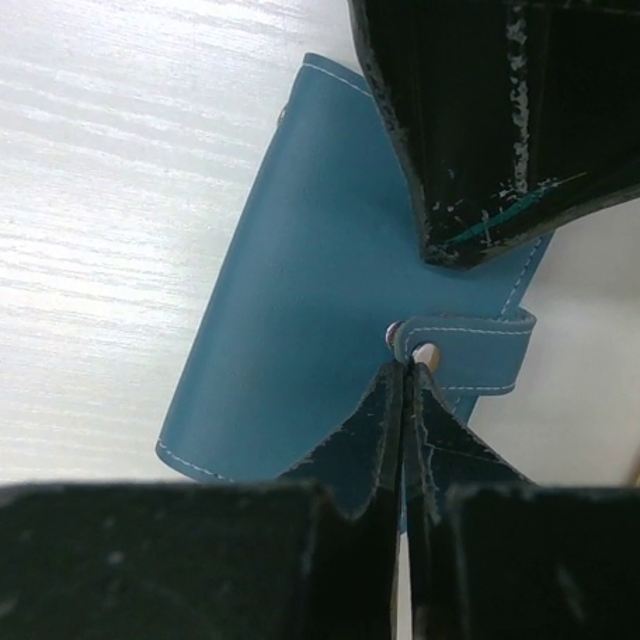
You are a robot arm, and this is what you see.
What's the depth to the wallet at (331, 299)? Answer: 15.0 centimeters
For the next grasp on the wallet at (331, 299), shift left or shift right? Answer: Left
